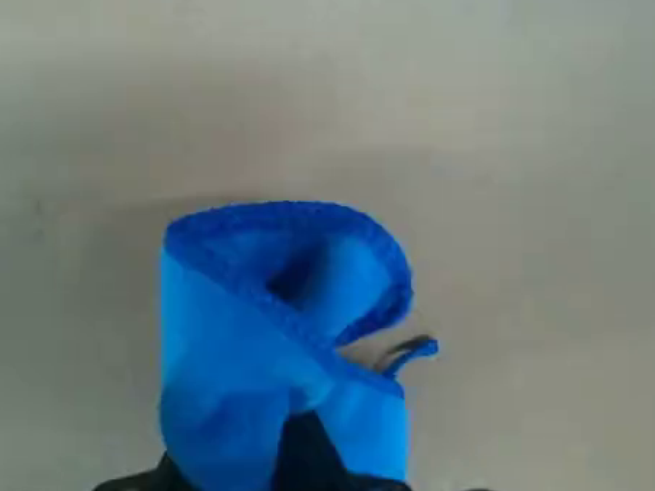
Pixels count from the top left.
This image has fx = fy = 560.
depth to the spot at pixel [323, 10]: 188 mm
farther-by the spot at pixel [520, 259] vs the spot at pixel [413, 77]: 30 mm
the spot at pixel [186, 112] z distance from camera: 193 mm
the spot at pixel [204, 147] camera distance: 198 mm
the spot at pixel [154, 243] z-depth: 208 mm
